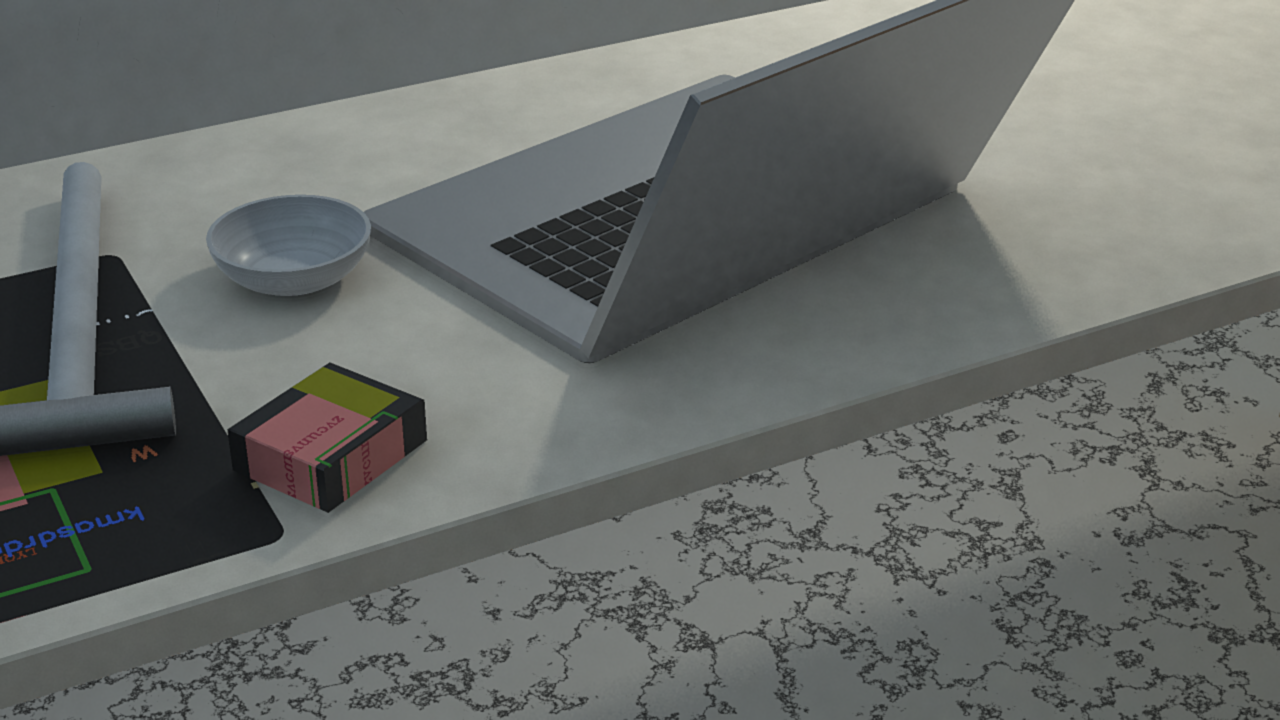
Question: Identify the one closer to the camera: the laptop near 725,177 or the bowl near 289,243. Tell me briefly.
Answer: The nearer one is the laptop.

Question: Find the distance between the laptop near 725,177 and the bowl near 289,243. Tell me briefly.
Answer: Close to 12.9in.

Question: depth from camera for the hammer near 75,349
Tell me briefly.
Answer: The hammer near 75,349 sits about 42.7in away.

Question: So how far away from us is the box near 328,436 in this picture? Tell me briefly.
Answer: Looks like 39.6in.

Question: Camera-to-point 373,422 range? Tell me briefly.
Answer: Somewhere near 40.1in.

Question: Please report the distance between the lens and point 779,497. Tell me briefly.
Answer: Point 779,497 sits about 81.4in away.

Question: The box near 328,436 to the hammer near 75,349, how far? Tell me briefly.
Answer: roughly 7.0in

